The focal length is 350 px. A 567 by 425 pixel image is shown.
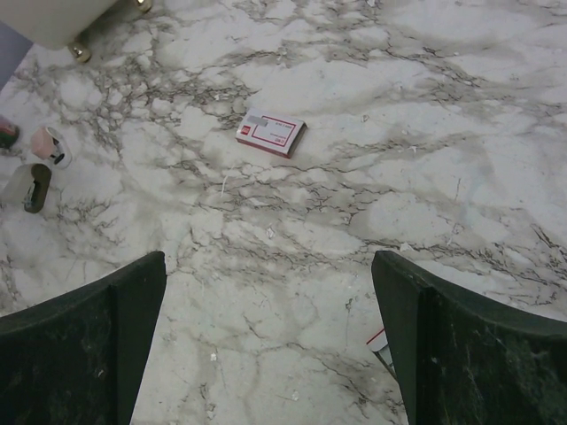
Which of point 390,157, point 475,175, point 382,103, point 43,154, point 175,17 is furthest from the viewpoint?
point 175,17

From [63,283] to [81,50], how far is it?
36.7 centimetres

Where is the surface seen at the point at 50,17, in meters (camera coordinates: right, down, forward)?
(-0.312, -0.262, 0.459)

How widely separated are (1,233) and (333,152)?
18.47 inches

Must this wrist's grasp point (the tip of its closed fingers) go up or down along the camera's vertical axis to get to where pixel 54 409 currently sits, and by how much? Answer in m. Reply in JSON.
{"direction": "down", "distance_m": 0.025}

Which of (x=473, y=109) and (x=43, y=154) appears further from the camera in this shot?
(x=43, y=154)

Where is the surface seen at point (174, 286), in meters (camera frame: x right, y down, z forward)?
(-0.111, 0.073, 0.350)

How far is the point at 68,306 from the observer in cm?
8.7

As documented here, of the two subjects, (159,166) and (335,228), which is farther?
(159,166)

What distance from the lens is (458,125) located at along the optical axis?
11.98 inches

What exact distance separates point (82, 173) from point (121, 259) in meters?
0.153

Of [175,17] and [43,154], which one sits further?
[175,17]

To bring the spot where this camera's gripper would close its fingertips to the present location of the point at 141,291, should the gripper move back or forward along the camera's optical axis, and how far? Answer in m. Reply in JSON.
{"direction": "back", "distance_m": 0.028}

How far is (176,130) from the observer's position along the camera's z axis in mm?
423

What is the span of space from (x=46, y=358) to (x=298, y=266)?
0.248 metres

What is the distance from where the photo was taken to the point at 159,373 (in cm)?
32.5

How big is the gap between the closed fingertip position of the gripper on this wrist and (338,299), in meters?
0.159

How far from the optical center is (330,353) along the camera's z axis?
279 millimetres

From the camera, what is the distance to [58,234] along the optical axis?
1.430ft

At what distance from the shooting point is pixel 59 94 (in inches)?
21.26

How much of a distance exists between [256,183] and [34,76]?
49.9 cm

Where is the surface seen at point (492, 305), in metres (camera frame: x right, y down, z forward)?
(0.052, 0.023, 0.087)

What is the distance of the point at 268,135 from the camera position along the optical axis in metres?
0.357

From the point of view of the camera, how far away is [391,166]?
1.028ft

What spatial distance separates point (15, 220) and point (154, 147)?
0.235m

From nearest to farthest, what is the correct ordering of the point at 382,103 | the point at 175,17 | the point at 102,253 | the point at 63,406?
1. the point at 63,406
2. the point at 382,103
3. the point at 102,253
4. the point at 175,17

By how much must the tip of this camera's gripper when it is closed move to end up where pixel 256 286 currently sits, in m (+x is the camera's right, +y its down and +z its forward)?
(-0.019, 0.048, 0.171)
